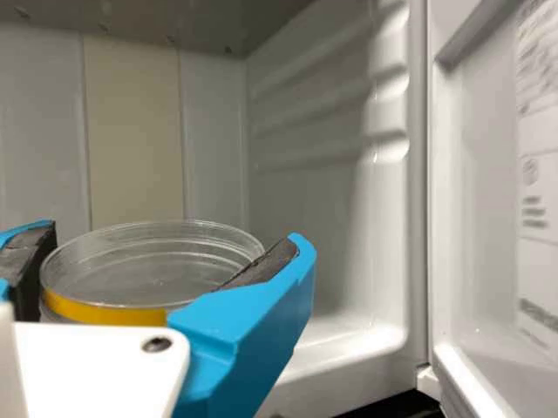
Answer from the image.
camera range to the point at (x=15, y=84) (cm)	34.9
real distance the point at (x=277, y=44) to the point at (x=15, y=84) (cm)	24.2
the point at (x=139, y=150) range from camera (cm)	40.8
